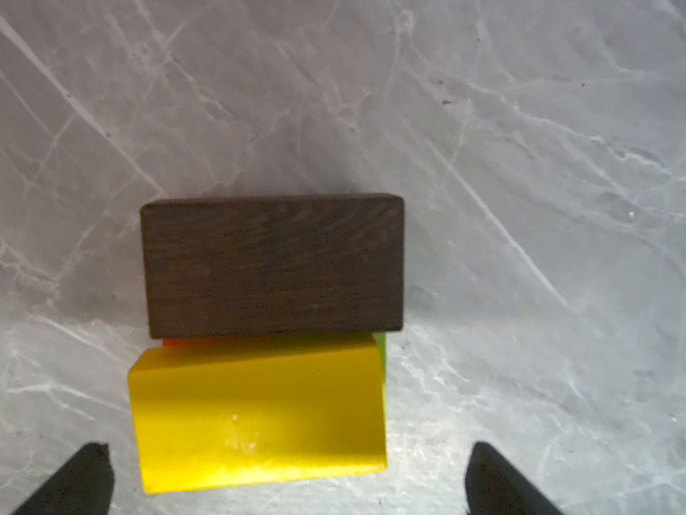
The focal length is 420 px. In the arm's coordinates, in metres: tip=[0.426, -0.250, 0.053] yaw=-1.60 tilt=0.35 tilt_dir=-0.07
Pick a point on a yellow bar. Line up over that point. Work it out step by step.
Yellow bar: at (264, 408)
Spot straight below the gripper: (284, 451)
Error right in the image ≈ -0.005 m
Error up in the image ≈ 0.011 m
Image right, in the arm's axes = (cos(yaw), sin(yaw)) = (cos(-1.60), sin(-1.60)) = (-0.029, -1.000)
Image up, in the arm's axes = (-sin(yaw), cos(yaw)) = (1.000, -0.029)
Move = error right · image right + error up · image up = -0.005 · (-0.029, -1.000) + 0.011 · (1.000, -0.029) = (0.011, 0.005) m
Target = tip + move = (0.426, -0.250) + (0.011, 0.005) = (0.437, -0.245) m
Length of the move = √(0.011² + 0.005²) = 0.012 m
Already lined up (within 0.02 m)? 0.012 < 0.02, so yes
